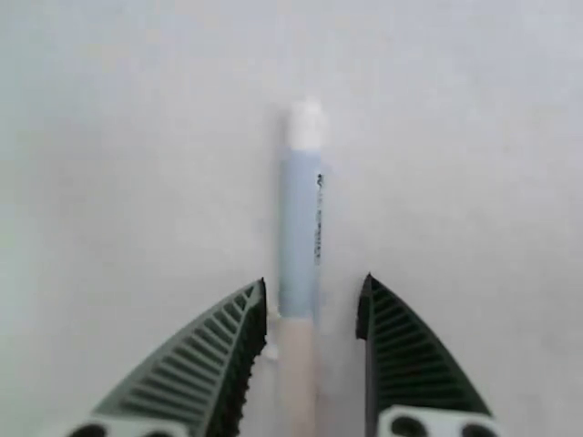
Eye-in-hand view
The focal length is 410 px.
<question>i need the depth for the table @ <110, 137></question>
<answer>about 0.159 meters</answer>
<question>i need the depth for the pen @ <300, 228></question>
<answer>about 0.145 meters</answer>
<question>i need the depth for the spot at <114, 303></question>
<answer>about 0.169 meters</answer>
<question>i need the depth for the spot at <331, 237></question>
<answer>about 0.149 meters</answer>
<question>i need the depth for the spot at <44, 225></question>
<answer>about 0.169 meters</answer>
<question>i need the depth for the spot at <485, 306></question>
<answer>about 0.142 meters</answer>
